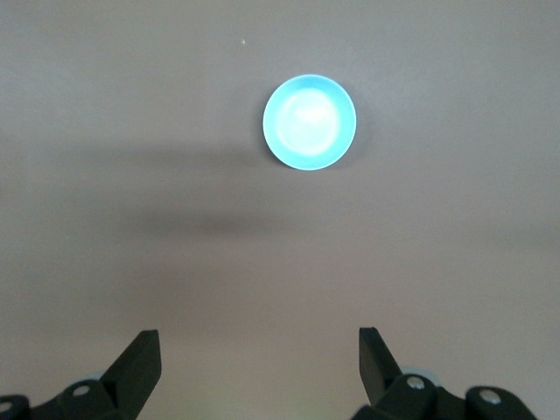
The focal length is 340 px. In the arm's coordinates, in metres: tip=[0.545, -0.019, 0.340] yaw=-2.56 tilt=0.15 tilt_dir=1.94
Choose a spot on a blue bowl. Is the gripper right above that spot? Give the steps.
Blue bowl: at (310, 113)
Going straight down, the gripper lands at: (279, 191)
Offset right in the picture ≈ 0.042 m
Offset up in the picture ≈ 0.110 m
Picture right, in the arm's axes = (cos(yaw), sin(yaw)) = (cos(-2.56), sin(-2.56)) = (-0.836, -0.549)
Picture up, in the arm's axes = (-sin(yaw), cos(yaw)) = (0.549, -0.836)
Move = offset right × picture right + offset up × picture up = 0.042 × (-0.836, -0.549) + 0.110 × (0.549, -0.836) = (0.025, -0.115) m
Goal = tip + move = (0.545, -0.019) + (0.025, -0.115) = (0.570, -0.134) m
Distance to move = √(0.025² + (-0.115)²) = 0.118 m
Lined up (within 0.02 m)? 0.118 ≥ 0.02, so no
